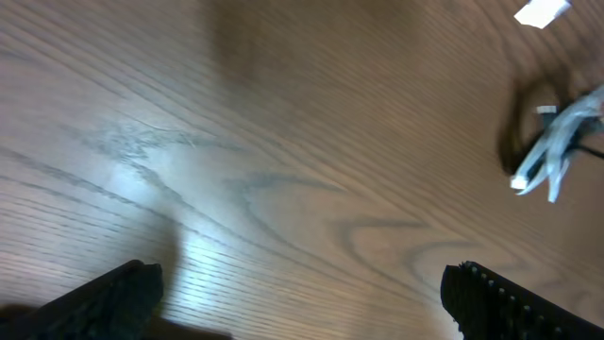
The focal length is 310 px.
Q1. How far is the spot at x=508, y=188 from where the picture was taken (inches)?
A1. About 13.7 inches.

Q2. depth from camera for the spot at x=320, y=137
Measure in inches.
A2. About 10.5 inches.

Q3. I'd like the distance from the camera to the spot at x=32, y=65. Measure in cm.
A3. About 19.8 centimeters.

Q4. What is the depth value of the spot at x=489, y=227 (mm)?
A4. About 362 millimeters.

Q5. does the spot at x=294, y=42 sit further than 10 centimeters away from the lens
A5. Yes.

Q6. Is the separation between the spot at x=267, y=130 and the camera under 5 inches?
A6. No.

